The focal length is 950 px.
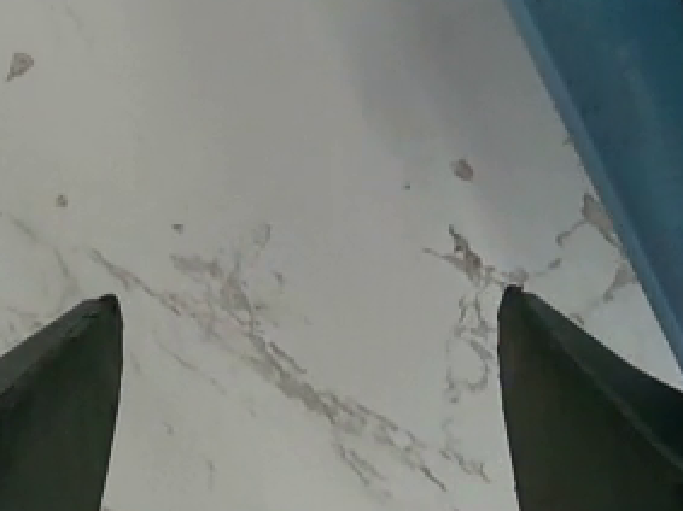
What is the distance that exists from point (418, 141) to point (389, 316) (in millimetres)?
43

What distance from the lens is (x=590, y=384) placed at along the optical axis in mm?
104

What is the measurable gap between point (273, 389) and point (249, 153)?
62 mm

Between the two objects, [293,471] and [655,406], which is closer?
[655,406]

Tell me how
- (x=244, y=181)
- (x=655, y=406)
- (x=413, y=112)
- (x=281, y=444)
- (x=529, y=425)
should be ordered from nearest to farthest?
1. (x=655, y=406)
2. (x=529, y=425)
3. (x=413, y=112)
4. (x=244, y=181)
5. (x=281, y=444)

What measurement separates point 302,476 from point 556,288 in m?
0.090

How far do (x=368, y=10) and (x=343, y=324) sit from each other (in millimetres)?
74

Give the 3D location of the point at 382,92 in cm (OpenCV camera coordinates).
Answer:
(0.9, -3.5, 20.0)

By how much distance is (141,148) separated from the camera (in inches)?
9.33

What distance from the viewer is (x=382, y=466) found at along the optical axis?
23.4cm

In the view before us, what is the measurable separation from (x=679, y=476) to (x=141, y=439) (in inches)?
8.44

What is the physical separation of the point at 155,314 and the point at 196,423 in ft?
0.105

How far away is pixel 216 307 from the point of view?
24.3 cm

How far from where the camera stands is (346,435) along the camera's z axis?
23.7 cm

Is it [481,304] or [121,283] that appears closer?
[481,304]

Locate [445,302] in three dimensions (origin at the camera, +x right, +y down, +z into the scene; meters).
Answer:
(0.023, 0.010, 0.210)

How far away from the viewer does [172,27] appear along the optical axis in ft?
0.721

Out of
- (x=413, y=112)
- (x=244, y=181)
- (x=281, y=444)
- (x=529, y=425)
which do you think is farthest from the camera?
(x=281, y=444)

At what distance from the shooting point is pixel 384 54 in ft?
0.645

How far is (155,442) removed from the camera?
271 mm

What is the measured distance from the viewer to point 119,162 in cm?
24.2

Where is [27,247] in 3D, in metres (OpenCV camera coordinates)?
(-0.090, -0.003, 0.270)
